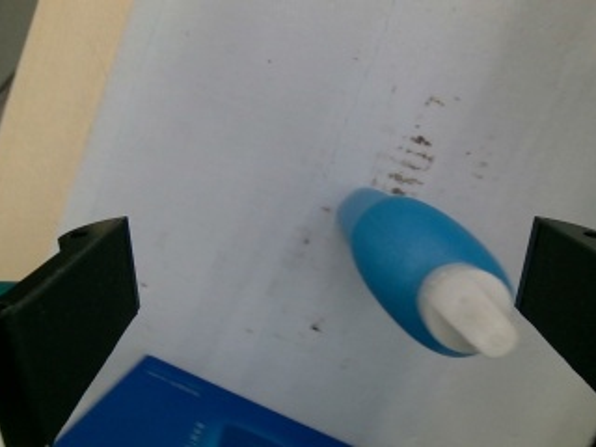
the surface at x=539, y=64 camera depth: 12.8 inches.
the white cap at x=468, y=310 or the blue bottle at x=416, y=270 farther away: The blue bottle.
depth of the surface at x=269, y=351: 14.0 inches.
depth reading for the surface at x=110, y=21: 13.2 inches.
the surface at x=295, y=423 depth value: 14.0 inches.
